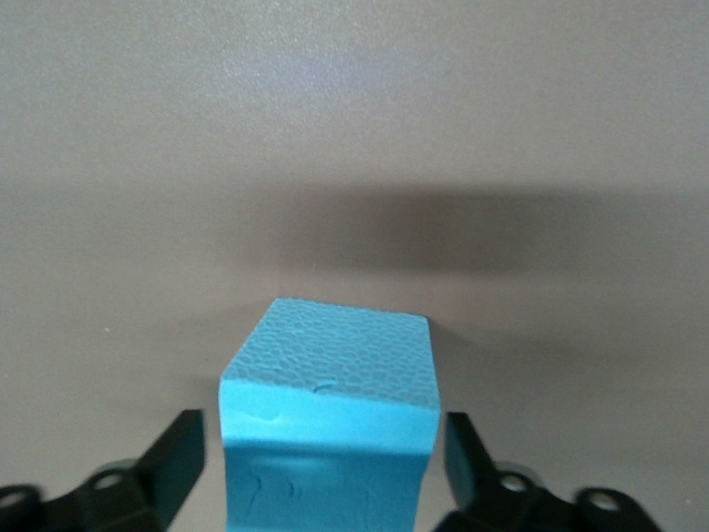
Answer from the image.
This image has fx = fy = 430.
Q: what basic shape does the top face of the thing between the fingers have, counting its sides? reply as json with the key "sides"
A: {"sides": 4}
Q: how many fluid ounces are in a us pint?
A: 16 fluid ounces
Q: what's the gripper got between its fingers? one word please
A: block
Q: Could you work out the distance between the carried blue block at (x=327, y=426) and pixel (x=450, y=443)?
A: The carried blue block at (x=327, y=426) and pixel (x=450, y=443) are 4.6 centimetres apart.
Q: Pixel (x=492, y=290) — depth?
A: In camera coordinates, pixel (x=492, y=290) has a depth of 16.8 centimetres.
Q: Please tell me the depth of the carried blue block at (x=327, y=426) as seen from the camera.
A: Looking through the camera, the carried blue block at (x=327, y=426) is about 12.0 centimetres away.
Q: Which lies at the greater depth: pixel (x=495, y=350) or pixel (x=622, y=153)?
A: Out of pixel (x=495, y=350) and pixel (x=622, y=153), the one further from the camera is pixel (x=495, y=350).
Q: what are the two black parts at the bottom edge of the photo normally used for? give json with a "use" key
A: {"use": "gripping objects"}
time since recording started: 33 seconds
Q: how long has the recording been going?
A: it's been going for 33 seconds.
